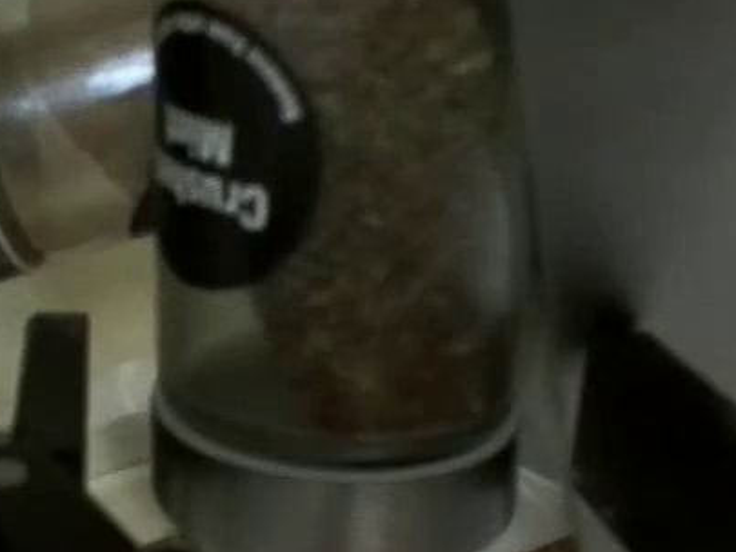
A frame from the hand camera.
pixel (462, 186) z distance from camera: 14.2 cm
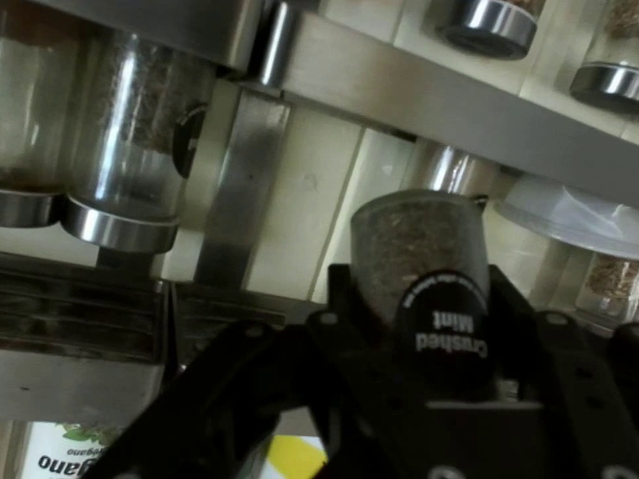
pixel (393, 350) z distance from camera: 13.5 cm
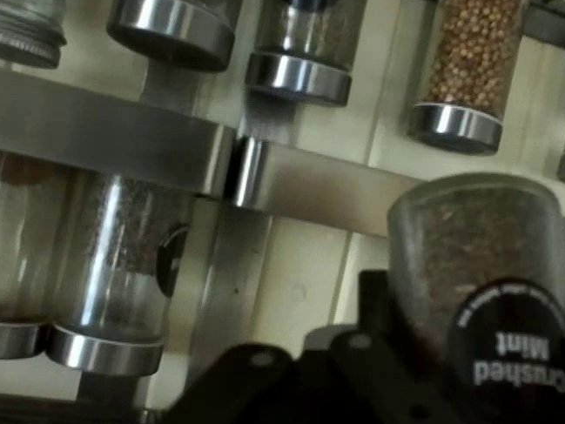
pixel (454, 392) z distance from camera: 12.8 cm
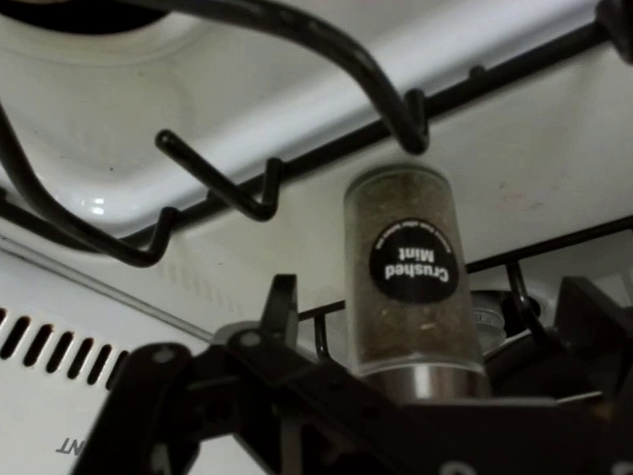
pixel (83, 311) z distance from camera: 24.9 cm
